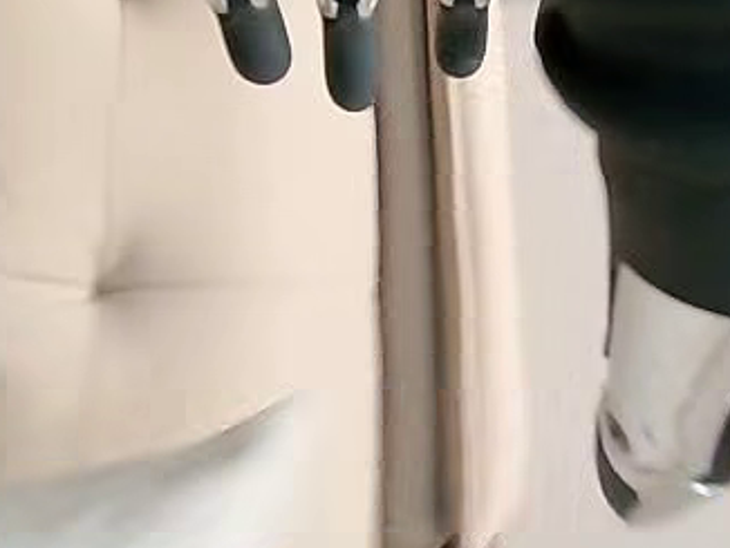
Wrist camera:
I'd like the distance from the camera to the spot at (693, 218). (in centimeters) 6.5 centimetres from the camera.
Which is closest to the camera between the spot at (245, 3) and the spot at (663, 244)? Pretty sure it's the spot at (663, 244).
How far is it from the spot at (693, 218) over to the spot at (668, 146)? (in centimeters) About 0.9 centimetres apart.
